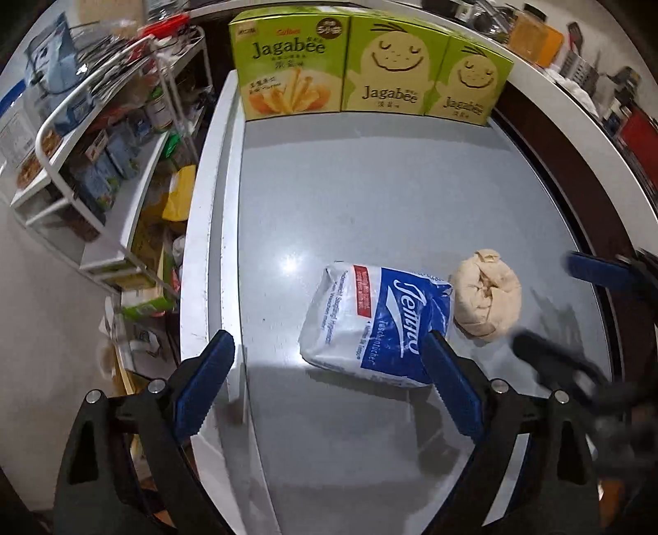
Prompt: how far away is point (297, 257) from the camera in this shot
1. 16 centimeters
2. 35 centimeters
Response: 1

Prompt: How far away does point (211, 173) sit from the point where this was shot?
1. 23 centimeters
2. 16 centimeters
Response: 2

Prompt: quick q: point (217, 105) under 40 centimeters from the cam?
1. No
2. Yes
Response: 2

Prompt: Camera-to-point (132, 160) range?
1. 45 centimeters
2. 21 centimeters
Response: 1

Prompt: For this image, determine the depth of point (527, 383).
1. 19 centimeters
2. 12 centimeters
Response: 2

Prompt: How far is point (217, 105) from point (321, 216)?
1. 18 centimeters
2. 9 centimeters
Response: 1

